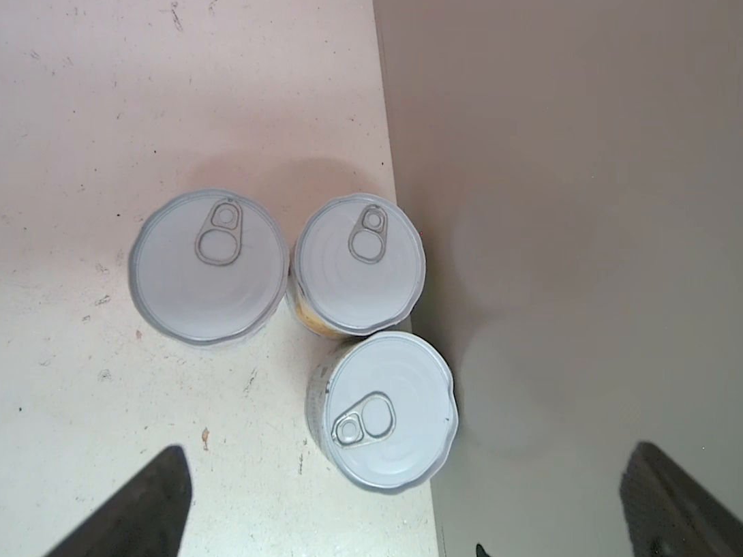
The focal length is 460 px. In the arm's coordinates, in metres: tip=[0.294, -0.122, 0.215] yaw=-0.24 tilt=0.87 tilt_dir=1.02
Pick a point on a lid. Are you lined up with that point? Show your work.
Lid: pixel (207, 265)
Spot straight below the gripper: (282, 425)
Error right in the image ≈ -0.050 m
Error up in the image ≈ 0.072 m
Image right, in the arm's axes = (cos(yaw), sin(yaw)) = (cos(-0.24), sin(-0.24)) = (0.971, -0.238)
Image up, in the arm's axes = (-sin(yaw), cos(yaw)) = (0.238, 0.971)
Move = error right × image right + error up × image up = -0.050 × (0.971, -0.238) + 0.072 × (0.238, 0.971) = (-0.031, 0.082) m
Target = tip + move = (0.294, -0.122) + (-0.031, 0.082) = (0.263, -0.040) m
Distance to move = √((-0.031)² + 0.082²) = 0.088 m
Lined up (within 0.02 m)? 0.088 ≥ 0.02, so no
